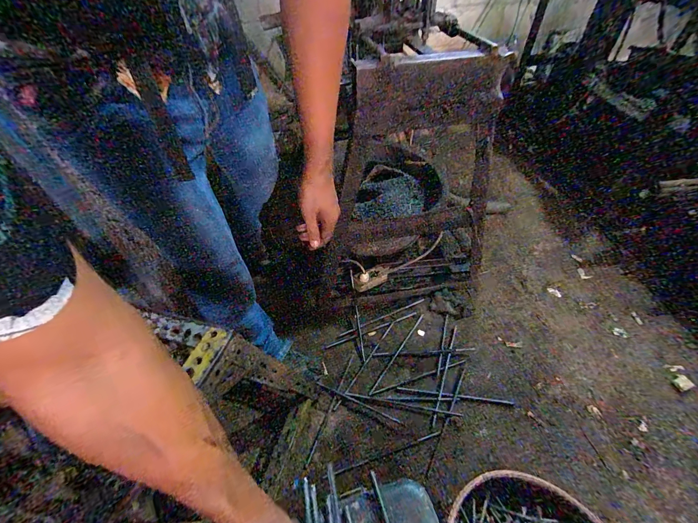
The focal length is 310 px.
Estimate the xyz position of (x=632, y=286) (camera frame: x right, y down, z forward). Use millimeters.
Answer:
(807, 71, 887)

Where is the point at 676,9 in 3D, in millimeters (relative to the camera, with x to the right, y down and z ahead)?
(1079, -833, 1027)

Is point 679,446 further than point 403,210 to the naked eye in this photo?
No

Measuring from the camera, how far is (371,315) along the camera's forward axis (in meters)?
0.992

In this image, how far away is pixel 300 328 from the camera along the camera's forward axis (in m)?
0.924

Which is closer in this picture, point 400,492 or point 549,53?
point 400,492

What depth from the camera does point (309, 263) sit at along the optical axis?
98.9cm

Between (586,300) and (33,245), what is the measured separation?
127.9 centimetres

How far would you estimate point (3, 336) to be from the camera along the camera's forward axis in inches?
6.27

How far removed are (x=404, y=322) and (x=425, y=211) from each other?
1.389 feet

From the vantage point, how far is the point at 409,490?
0.422m

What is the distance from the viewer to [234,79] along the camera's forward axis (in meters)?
0.502

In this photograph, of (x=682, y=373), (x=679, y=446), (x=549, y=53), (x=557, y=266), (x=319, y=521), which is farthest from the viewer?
(x=549, y=53)

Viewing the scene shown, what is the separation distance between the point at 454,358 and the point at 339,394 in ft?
1.129

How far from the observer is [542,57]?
85.91 inches

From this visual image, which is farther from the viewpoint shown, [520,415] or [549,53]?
[549,53]

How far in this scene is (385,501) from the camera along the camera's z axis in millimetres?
407

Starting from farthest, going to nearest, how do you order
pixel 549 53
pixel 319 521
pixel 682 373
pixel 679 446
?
pixel 549 53, pixel 682 373, pixel 679 446, pixel 319 521

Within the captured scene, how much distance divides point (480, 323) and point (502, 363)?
0.131m

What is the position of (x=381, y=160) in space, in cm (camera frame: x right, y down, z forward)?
(12.6, -39.3, 120.6)

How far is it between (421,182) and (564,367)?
2.434 ft

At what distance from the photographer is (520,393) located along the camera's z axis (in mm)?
851

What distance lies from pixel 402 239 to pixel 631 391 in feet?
2.512
